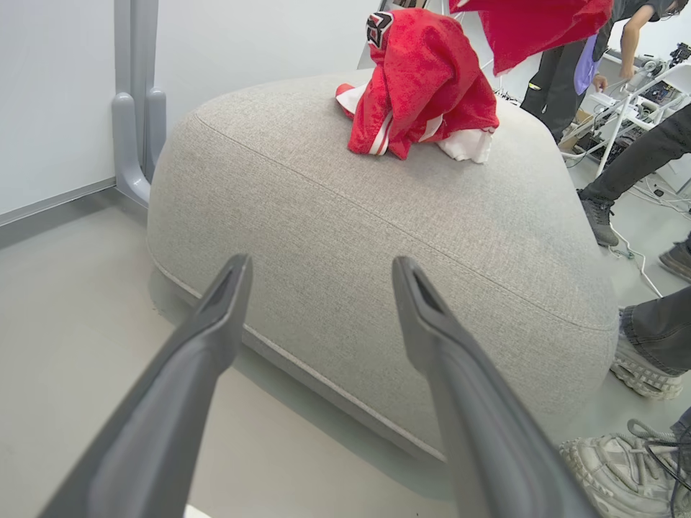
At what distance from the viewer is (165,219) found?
0.413 meters

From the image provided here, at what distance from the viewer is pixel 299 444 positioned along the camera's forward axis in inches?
18.83

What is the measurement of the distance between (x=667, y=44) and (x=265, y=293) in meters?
3.948

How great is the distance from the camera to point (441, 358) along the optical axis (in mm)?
76

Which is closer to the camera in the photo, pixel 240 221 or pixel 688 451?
pixel 240 221

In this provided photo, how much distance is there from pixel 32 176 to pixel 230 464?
0.513m

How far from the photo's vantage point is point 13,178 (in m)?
0.456

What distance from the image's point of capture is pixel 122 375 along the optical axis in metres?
0.449

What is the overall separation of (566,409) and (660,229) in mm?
2794

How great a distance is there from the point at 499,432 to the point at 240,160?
0.357 meters

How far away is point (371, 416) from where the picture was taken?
1.466 ft

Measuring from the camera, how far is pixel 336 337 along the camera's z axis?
386 mm

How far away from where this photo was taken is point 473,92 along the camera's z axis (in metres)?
0.387

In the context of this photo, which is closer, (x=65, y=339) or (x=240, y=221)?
(x=240, y=221)

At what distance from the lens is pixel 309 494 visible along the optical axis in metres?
0.438

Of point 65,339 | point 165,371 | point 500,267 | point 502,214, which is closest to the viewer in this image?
point 165,371

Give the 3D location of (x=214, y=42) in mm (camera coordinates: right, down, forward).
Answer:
(-265, -440, 669)

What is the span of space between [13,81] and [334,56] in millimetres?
969

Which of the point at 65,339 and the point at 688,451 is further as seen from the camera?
the point at 688,451

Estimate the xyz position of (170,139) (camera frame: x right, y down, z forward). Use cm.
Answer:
(-20.8, -14.4, 39.6)

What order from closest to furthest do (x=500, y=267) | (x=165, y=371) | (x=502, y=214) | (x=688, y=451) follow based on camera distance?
(x=165, y=371)
(x=500, y=267)
(x=502, y=214)
(x=688, y=451)

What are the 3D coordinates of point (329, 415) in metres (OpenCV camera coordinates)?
(-0.024, 0.231, 0.525)
